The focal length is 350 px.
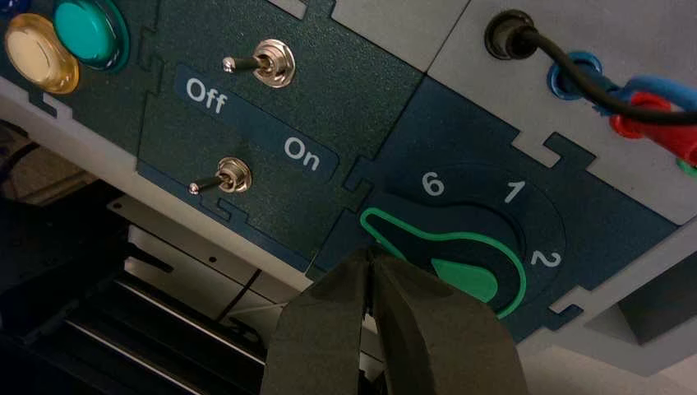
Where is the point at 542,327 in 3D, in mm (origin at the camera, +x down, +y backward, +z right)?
(57, -149, 84)

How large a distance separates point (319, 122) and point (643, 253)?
0.412 ft

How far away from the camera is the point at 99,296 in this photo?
0.328 m

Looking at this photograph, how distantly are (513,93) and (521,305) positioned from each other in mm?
89

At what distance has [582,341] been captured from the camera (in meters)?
0.146

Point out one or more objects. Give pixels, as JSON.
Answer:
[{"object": "knob", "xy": [468, 282]}]

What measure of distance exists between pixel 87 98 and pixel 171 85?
0.050m

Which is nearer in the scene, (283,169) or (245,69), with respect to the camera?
(245,69)

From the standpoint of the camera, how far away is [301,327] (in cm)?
7.4

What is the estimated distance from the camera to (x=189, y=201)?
0.173 meters

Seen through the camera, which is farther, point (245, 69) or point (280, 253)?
point (280, 253)

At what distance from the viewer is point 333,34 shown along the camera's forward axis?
0.118 meters

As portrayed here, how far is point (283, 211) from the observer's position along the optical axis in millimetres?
159

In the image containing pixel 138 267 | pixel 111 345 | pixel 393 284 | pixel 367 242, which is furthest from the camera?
pixel 138 267

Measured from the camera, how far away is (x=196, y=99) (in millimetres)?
145

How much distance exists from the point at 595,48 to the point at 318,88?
8.7cm

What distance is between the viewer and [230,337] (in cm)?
35.7

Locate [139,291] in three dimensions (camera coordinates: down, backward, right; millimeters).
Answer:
(97, -350, -209)
